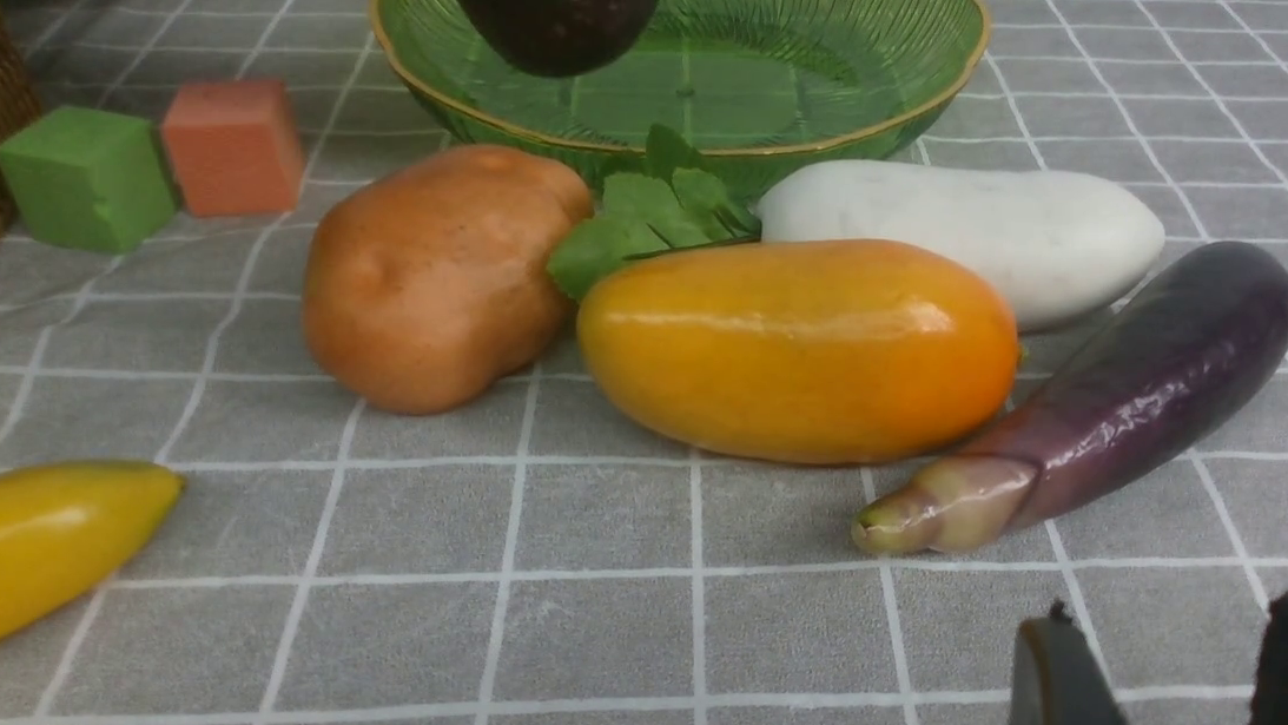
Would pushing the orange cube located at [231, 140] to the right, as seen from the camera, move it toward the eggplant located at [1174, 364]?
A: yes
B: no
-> A
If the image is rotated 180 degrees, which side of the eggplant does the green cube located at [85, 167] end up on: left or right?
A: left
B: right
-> B
